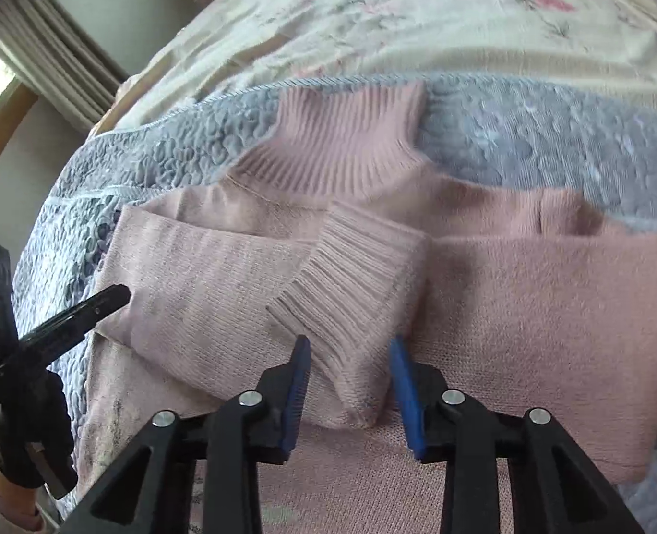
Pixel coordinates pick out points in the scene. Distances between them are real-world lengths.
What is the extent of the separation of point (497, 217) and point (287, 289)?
14.3 cm

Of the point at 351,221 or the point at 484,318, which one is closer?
the point at 484,318

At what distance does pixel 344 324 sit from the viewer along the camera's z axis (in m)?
0.16

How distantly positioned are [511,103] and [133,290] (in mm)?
398

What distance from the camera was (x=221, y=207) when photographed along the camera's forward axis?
261 mm

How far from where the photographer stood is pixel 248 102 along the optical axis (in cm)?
30.5

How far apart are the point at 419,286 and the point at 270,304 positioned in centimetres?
9.5

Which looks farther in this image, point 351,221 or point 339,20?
point 339,20

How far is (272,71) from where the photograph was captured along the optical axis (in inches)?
12.45

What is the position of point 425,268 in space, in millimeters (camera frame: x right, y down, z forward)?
(53, 1, 154)

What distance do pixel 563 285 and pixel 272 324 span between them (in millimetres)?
182

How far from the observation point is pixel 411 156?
0.18 meters

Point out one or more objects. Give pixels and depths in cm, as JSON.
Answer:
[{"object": "ribbed cuff", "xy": [353, 289], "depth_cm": 16.2}]

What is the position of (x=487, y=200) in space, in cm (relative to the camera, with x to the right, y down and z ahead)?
(10.5, -4.4, 17.1)

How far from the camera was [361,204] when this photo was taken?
0.685 feet

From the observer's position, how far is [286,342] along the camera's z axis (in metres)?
0.18

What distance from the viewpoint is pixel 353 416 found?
142mm

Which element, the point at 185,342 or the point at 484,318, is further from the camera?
the point at 185,342
